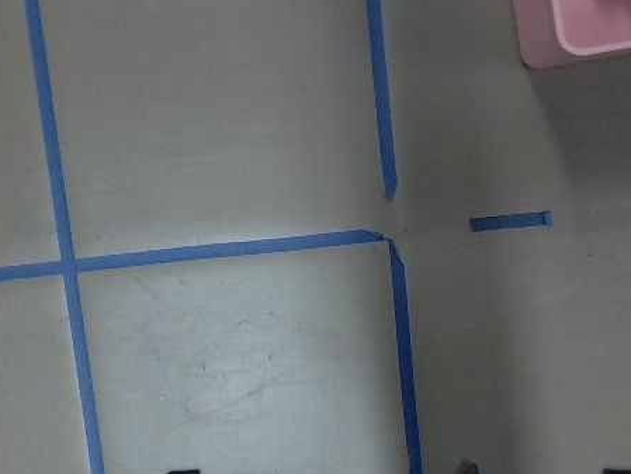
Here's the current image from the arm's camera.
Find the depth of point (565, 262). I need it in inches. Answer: Around 18.7 in
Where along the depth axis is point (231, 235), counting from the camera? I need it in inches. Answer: Around 19.0 in
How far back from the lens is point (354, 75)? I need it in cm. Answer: Around 46.9 cm
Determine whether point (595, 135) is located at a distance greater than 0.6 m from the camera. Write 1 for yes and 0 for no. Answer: 0
